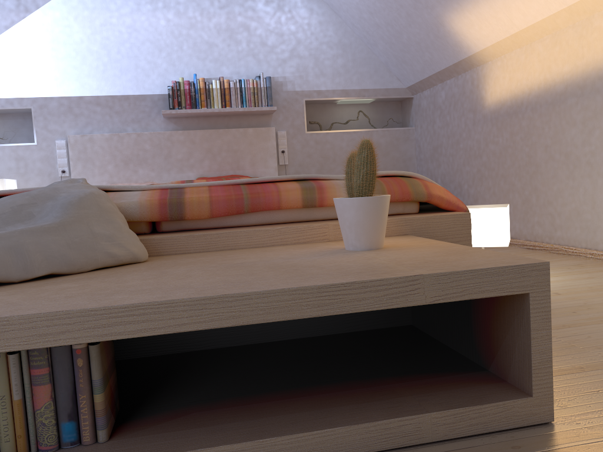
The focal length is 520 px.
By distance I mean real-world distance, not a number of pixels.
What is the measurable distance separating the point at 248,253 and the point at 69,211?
0.45m

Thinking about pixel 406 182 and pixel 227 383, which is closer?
pixel 227 383

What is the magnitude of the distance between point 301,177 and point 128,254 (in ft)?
2.17

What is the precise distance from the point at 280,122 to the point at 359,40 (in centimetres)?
102

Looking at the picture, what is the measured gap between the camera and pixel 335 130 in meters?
4.93

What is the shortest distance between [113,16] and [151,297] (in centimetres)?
401

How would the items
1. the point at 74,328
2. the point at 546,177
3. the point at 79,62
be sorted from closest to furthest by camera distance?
the point at 74,328 < the point at 546,177 < the point at 79,62

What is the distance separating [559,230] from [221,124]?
2.74 meters

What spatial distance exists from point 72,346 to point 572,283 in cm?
198

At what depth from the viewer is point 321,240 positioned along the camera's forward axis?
5.02 feet

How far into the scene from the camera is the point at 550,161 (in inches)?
118

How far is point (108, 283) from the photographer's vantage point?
3.36ft

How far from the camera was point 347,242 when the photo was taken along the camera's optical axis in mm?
1298

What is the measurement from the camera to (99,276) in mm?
1126

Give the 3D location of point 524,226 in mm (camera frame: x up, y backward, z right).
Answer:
(-2, -3286, 1406)

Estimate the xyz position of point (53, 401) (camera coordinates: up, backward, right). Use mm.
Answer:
(-293, -871, -413)

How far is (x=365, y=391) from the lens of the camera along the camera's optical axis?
1039mm

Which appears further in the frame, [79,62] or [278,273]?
[79,62]

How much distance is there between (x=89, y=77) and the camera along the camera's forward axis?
4.19m

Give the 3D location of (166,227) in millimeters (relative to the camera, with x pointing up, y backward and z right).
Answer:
(-4, -1567, -404)

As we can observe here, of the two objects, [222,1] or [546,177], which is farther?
[222,1]

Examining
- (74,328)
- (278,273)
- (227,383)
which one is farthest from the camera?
(227,383)

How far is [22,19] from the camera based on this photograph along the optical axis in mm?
4068
